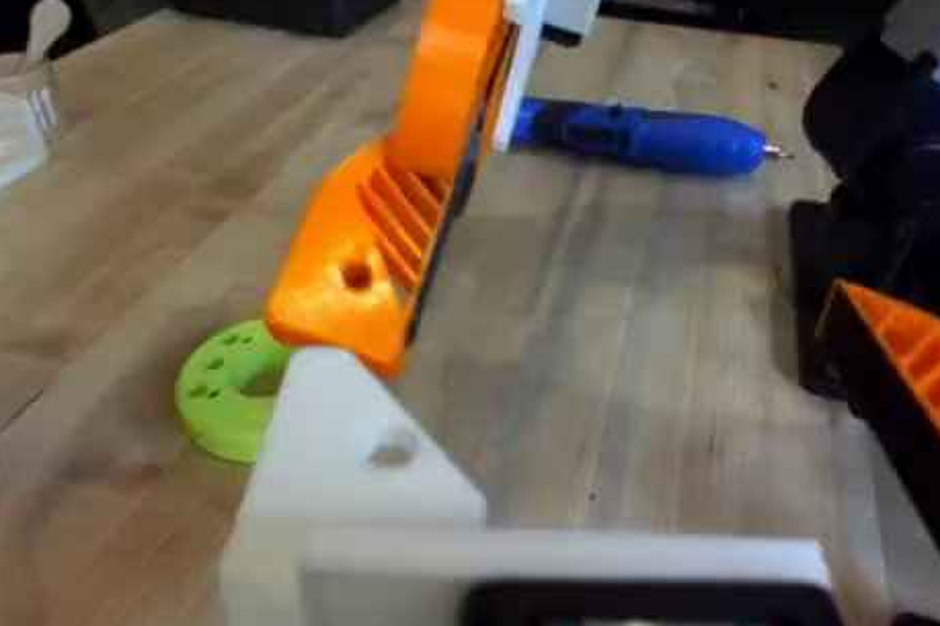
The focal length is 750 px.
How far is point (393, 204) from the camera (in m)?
0.224
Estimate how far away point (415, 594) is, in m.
0.082
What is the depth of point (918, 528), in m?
0.346
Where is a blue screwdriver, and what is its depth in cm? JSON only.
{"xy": [639, 136], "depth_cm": 58.9}
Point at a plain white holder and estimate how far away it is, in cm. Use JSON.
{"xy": [351, 489], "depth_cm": 10.1}
